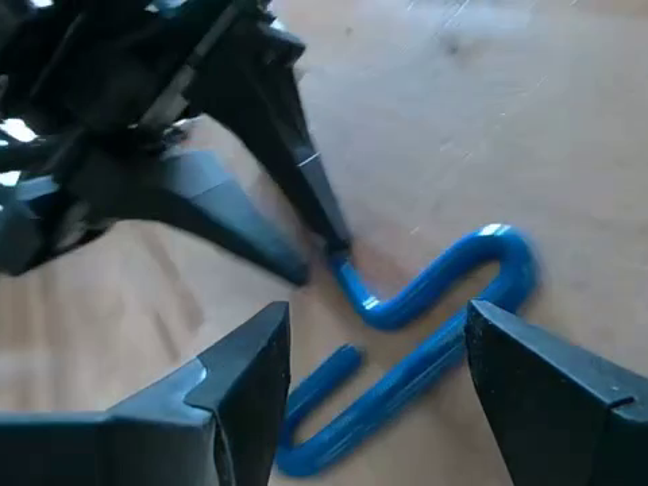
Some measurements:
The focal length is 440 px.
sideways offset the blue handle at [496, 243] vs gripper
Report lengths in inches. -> Right: 1.3 in.
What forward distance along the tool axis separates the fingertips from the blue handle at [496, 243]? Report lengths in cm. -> 1.8 cm.
